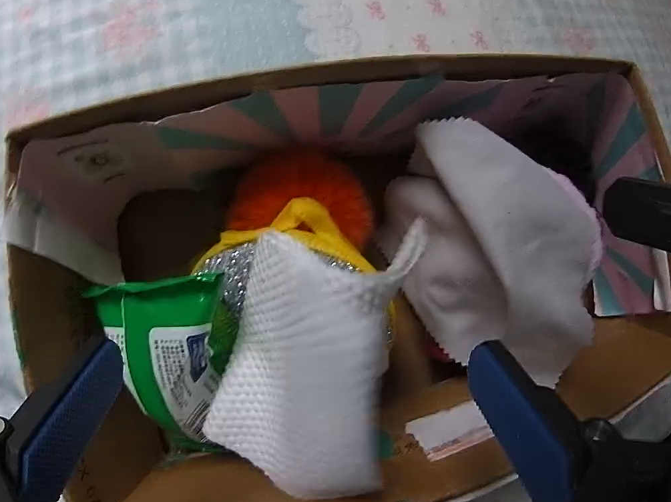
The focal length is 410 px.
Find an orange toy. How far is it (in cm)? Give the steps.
Pixel: (294, 173)
Endpoints: (238, 184), (369, 204)
Apparent size = sqrt((369 - 238)^2 + (204 - 184)^2) = 133 px
Physical size ≈ 6.2 cm
Distance from the camera = focal length * physical size / apparent size = 410 * 6.2 / 133 = 19.1 cm
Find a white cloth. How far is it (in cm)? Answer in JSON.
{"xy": [294, 407], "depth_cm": 13.4}
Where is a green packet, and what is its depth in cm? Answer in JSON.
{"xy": [171, 329], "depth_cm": 14.8}
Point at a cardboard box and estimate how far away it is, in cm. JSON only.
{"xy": [127, 495], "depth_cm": 14.6}
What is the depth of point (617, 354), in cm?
16.2
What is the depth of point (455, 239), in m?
0.166
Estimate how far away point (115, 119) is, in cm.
14.5
